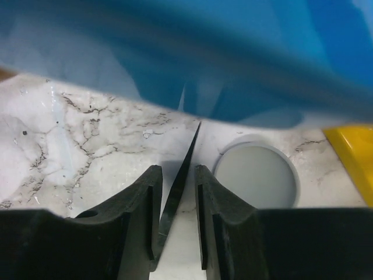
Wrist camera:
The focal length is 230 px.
- the spot at (131, 236) camera depth: 62 mm
- range the spot at (51, 92) to the spot at (20, 248): 150 mm
- measured depth of the spot at (78, 162): 163 mm
- the spot at (212, 148) z-depth: 152 mm
